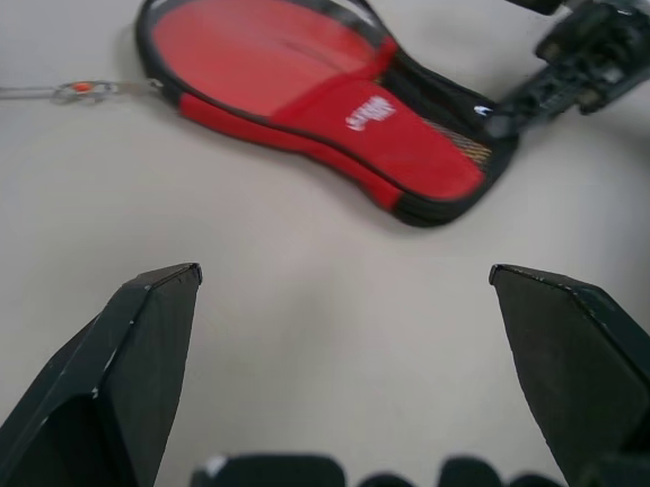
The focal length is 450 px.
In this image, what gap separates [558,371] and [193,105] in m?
0.210

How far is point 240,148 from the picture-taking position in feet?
0.805

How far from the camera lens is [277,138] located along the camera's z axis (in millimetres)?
234

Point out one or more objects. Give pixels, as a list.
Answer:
- paddle (249,63)

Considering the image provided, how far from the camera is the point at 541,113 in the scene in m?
0.257

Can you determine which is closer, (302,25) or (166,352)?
(166,352)

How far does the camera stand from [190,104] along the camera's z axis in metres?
0.231

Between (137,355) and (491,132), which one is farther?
(491,132)

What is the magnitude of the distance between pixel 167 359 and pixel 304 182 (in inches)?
6.88

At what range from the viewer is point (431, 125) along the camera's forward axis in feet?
0.866

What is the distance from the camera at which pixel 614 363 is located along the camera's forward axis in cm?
6.6

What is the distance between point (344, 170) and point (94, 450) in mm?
190

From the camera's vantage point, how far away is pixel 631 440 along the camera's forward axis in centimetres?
6.3

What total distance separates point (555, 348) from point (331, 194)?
0.173 metres

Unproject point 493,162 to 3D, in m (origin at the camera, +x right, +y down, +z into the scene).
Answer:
(0.093, -0.045, 0.247)

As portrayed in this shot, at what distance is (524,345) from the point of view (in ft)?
0.300

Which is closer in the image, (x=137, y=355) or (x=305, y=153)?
(x=137, y=355)

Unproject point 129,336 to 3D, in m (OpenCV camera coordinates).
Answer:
(-0.029, 0.014, 0.065)
